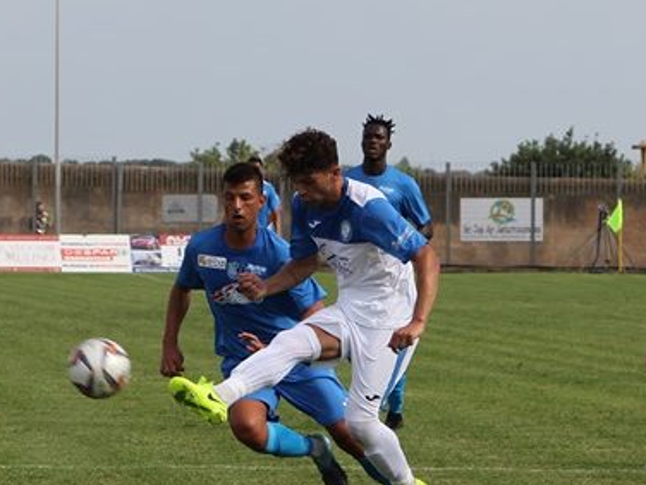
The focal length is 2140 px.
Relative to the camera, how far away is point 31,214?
6478 cm

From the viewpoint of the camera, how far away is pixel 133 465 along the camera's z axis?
13179 mm

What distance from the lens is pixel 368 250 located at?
1049 centimetres

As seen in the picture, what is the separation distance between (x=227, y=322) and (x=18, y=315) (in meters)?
20.2

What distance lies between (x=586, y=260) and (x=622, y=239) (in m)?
1.34

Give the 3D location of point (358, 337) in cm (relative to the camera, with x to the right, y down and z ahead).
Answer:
(17, 47, 1048)

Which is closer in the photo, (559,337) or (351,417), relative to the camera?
(351,417)

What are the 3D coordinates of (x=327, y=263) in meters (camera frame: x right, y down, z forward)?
(0.02, 0.11, 10.81)

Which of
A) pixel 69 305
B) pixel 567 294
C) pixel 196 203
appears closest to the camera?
pixel 69 305

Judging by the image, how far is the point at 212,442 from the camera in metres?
14.4

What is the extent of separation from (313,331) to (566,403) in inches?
303

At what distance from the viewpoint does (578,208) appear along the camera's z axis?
216 ft

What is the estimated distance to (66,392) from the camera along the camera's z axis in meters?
18.3

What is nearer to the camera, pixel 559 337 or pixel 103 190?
pixel 559 337

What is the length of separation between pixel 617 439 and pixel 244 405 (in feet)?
17.6

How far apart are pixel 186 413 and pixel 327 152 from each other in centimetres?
636

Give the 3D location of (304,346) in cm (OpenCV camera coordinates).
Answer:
(-9, 50, 1031)

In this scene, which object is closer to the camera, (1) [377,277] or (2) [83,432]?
(1) [377,277]

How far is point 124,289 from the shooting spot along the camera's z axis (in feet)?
141

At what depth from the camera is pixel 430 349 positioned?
24.4 metres

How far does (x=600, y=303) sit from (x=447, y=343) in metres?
13.1

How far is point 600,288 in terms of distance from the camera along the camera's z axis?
46.7 m

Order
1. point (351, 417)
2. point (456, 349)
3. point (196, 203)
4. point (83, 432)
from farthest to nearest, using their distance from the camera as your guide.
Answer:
point (196, 203), point (456, 349), point (83, 432), point (351, 417)
